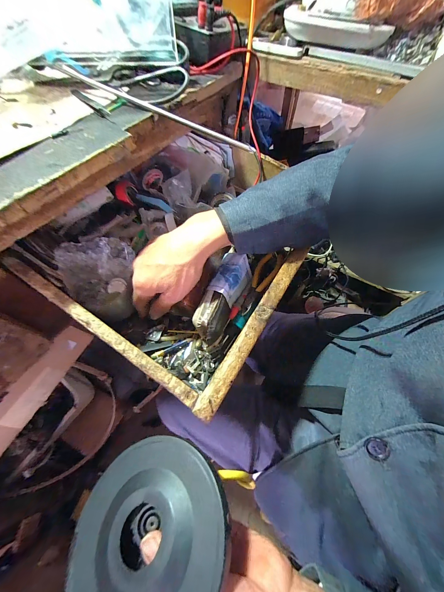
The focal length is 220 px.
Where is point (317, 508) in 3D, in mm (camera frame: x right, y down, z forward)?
(129, 288, 302)

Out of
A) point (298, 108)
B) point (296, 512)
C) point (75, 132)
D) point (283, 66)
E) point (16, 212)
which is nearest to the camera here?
point (16, 212)

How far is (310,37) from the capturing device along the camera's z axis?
13.54 inches

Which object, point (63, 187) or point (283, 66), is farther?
point (283, 66)

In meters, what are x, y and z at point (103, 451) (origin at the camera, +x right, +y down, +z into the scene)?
(-0.413, 0.543, 0.775)

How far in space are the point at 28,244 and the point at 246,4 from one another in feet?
2.339

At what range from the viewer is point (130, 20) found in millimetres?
271

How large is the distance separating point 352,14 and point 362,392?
0.547 metres

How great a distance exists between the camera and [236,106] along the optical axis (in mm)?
478

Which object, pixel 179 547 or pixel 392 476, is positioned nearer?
pixel 179 547

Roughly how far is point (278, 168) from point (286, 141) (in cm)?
47.7

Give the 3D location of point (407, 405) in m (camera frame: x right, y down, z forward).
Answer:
(0.186, 0.109, 0.223)

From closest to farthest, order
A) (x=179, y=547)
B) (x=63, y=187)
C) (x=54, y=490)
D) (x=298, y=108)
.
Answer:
(x=179, y=547) < (x=63, y=187) < (x=54, y=490) < (x=298, y=108)

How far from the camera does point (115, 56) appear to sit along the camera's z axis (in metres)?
0.276

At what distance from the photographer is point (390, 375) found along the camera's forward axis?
9.26 inches

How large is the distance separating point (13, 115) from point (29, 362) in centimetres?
31.1

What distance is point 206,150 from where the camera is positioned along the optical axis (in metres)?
0.400

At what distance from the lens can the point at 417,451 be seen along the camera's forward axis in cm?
20.7

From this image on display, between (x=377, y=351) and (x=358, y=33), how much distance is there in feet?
1.513

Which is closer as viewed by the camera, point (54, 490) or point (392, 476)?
point (392, 476)

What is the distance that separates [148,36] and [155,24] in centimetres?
1.5

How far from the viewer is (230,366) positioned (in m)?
0.228

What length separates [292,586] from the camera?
18.4 cm
